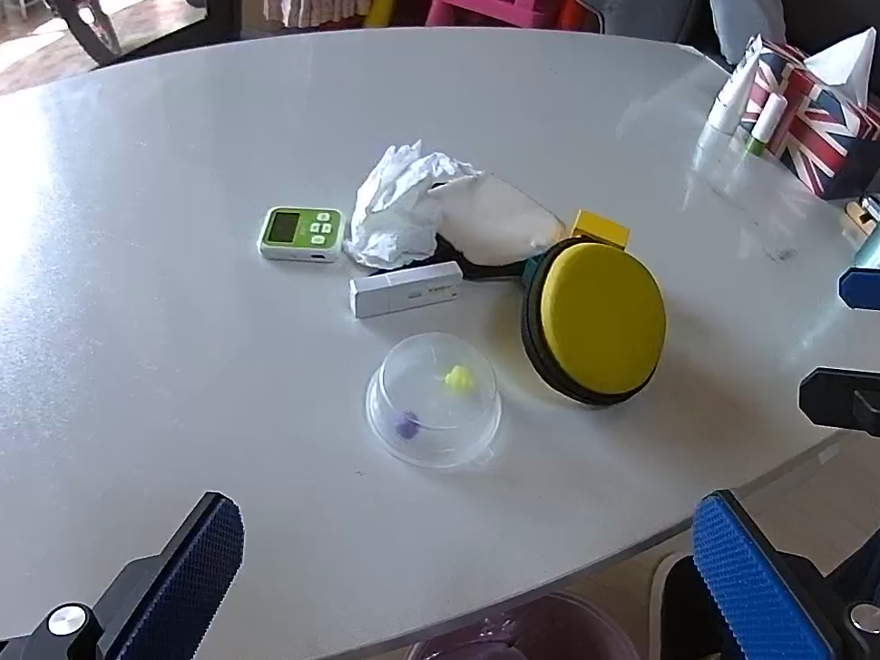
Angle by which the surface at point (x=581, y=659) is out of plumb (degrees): 3
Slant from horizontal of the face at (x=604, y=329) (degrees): 32
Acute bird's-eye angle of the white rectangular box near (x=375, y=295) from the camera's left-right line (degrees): 20
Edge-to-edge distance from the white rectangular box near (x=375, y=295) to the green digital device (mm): 35
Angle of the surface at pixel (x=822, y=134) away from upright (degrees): 1
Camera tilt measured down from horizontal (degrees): 50
